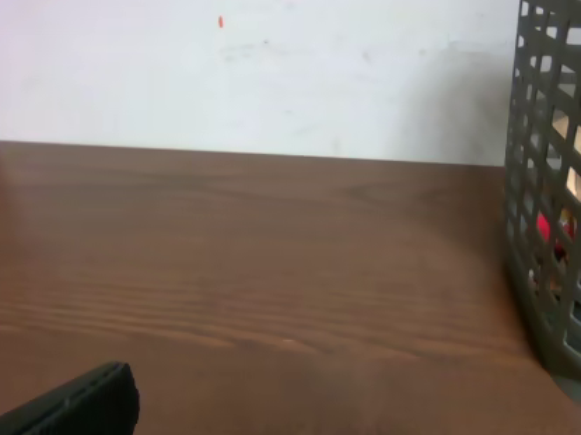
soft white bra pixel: not in view
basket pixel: 548,199
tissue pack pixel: not in view
